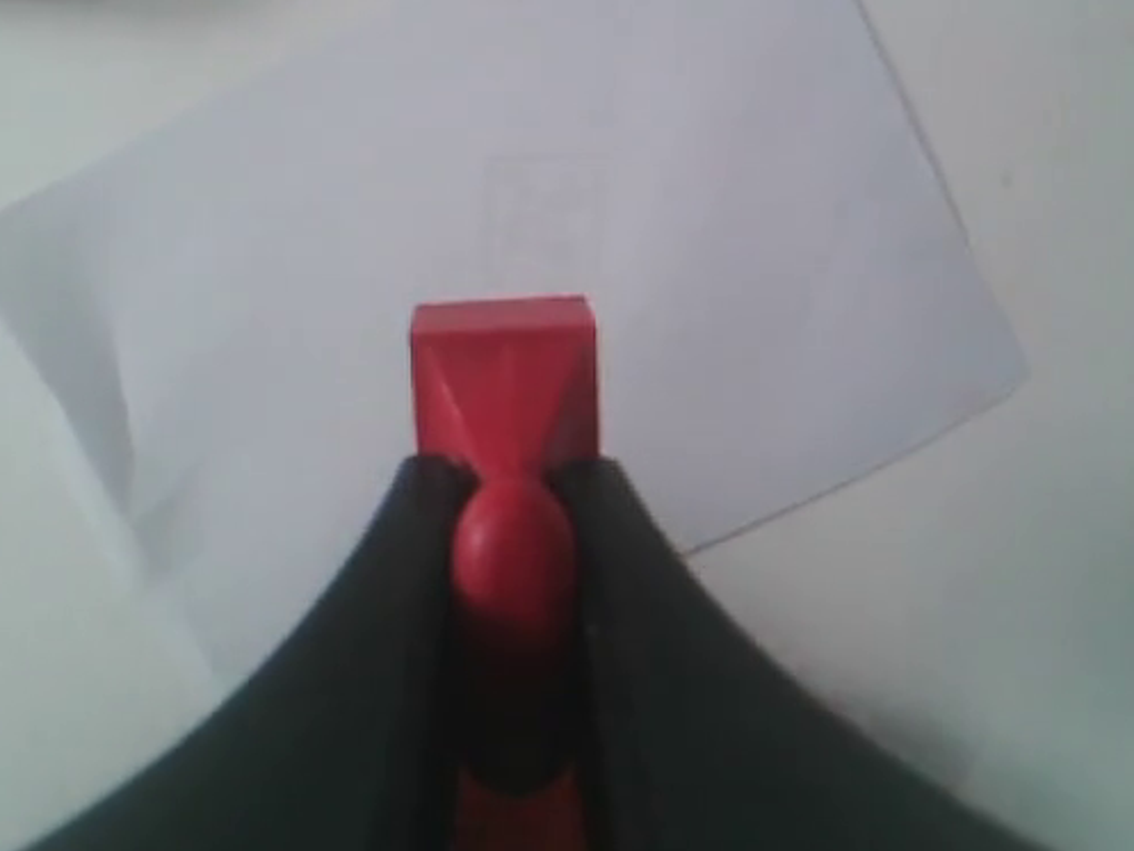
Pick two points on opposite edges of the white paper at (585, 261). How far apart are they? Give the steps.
Actual span ≈ 15.0 cm
Endpoints: (120, 510), (897, 95)
Span in pixels = √((897 - 120)² + (510 - 95)²) = 881 px
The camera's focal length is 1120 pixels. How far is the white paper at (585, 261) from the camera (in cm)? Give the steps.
Depth = focal length · actual span / span in pixels = 1120 · 15.0 / 881 = 19.1 cm
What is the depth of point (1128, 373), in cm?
19.1
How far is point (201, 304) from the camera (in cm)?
19.4
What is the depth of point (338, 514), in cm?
19.5
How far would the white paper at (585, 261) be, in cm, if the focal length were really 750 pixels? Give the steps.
Depth = focal length · actual span / span in pixels = 750 · 15.0 / 881 = 12.8 cm
